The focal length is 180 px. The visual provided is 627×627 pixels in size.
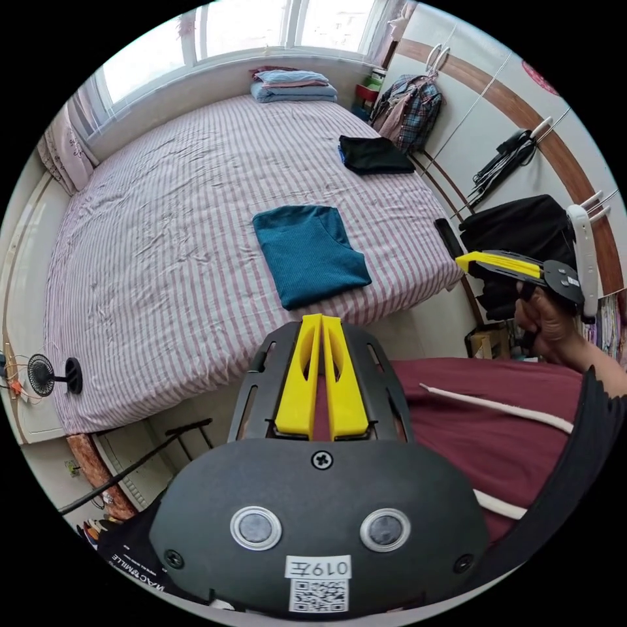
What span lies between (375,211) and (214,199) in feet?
1.763

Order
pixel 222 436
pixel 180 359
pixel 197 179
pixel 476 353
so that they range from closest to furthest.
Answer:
pixel 180 359
pixel 197 179
pixel 222 436
pixel 476 353

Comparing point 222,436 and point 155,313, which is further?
point 222,436

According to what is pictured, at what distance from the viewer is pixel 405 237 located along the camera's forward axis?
53.0cm

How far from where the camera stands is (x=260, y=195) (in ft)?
1.647

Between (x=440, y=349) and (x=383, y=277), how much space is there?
2.993 feet

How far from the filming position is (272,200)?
1.651 feet

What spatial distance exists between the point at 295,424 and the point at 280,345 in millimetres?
44

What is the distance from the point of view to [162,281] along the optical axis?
0.426m

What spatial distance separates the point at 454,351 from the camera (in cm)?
107.8

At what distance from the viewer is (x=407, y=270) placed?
0.510 meters

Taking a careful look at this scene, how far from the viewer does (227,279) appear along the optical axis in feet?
1.470

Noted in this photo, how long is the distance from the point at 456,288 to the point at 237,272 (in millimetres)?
1438

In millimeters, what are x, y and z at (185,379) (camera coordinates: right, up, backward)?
(-345, -162, -394)

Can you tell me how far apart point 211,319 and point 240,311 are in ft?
0.270

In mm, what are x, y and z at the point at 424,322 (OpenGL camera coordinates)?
(687, -36, -1063)

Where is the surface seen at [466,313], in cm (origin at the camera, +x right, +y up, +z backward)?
(114.5, 3.1, -113.2)

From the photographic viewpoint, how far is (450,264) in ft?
1.823

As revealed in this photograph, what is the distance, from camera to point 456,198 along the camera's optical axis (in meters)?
0.870

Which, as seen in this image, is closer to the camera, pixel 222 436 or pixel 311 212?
pixel 311 212

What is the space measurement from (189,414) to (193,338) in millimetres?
714

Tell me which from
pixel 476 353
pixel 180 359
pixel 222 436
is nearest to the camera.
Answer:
pixel 180 359

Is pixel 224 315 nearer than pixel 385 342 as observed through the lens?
Yes
